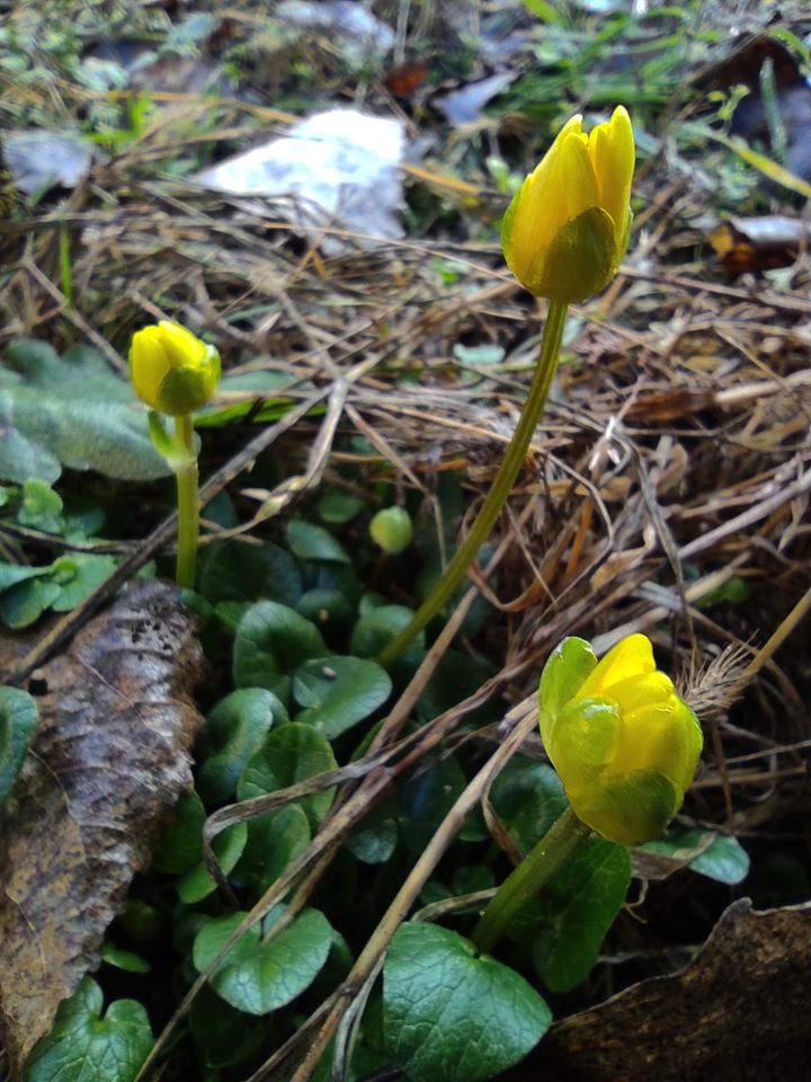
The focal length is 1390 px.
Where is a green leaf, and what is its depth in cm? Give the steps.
Position in the image: (579, 912)
Opposite edges: (547, 987), (609, 842)
Apparent span = sqrt((609 - 547)^2 + (987 - 842)^2) = 158 px
Real span: about 1.8 cm
Depth = focal length * real span / apparent span = 1390 * 1.8 / 158 = 15.8 cm
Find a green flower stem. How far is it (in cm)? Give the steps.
Position in the image: (497, 487)
Opposite edges: (389, 663), (564, 304)
Apparent span = sqrt((564 - 389)^2 + (663 - 304)^2) = 399 px
Real span: about 4.5 cm
Depth = focal length * real span / apparent span = 1390 * 4.5 / 399 = 15.7 cm
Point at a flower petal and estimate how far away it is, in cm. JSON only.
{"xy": [621, 665], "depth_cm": 13.3}
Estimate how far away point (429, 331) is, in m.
0.23
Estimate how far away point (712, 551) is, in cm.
19.2
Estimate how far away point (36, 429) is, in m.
0.19
